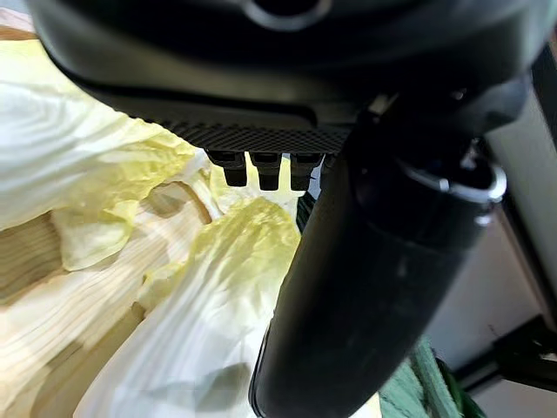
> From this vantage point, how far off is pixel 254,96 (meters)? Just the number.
0.053
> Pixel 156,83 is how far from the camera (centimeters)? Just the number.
5.1
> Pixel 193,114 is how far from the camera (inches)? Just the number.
2.4
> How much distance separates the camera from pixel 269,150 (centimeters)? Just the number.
8.3
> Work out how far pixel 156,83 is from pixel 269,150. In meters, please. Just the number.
0.037
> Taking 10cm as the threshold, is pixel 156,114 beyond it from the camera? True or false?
false
